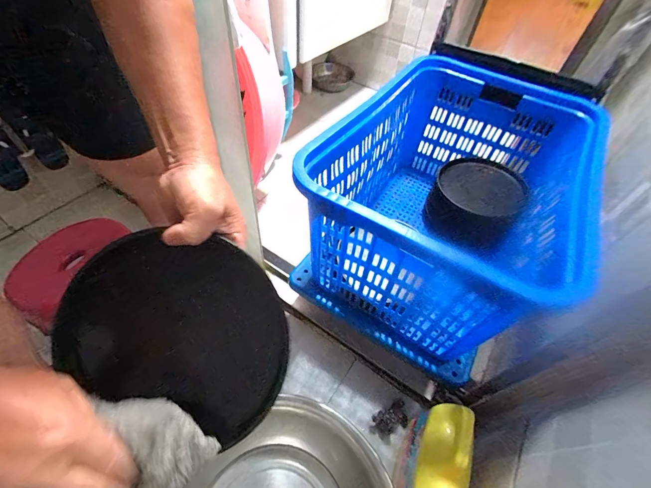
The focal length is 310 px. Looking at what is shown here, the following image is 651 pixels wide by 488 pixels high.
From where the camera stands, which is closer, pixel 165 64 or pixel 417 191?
pixel 165 64

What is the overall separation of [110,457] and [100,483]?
0.057 ft

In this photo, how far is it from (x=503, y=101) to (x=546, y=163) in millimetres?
189

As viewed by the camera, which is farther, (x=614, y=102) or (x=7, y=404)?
(x=614, y=102)

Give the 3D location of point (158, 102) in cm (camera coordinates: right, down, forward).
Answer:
(-16.9, -14.4, 31.3)

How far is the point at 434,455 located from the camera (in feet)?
1.711

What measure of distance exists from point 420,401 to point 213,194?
2.293 ft

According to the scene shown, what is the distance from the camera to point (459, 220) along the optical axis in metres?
0.868

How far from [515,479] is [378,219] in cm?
42.3

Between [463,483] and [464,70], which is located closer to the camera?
[463,483]

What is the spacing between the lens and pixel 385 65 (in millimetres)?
1473

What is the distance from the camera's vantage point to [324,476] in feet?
2.146

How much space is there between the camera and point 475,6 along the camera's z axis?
128.8cm

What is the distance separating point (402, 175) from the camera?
1005 mm

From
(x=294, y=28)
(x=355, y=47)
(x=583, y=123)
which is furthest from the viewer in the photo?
(x=355, y=47)

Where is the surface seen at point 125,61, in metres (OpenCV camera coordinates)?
(-0.202, -0.185, 0.313)

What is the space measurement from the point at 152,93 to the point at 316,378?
686 millimetres

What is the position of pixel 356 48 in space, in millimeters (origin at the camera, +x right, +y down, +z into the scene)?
(158, -992, 1569)

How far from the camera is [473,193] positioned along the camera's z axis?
897mm

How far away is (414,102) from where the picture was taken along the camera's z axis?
90.5cm

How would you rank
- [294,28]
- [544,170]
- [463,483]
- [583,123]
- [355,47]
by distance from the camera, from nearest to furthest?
[463,483], [583,123], [544,170], [294,28], [355,47]

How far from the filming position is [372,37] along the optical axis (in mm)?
1450

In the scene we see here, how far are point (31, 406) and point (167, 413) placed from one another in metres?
0.107
